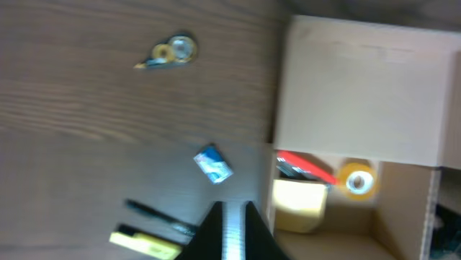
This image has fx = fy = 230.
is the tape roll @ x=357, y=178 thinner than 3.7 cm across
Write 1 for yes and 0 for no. 0
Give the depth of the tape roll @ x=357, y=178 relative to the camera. 35.9 cm
